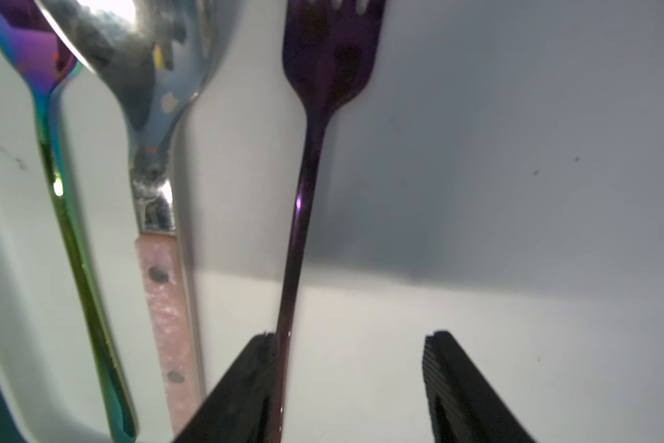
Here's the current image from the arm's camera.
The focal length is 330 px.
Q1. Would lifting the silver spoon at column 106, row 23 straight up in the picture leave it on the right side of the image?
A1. no

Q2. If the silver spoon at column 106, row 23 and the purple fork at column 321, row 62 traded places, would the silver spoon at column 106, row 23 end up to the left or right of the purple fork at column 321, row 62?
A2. right

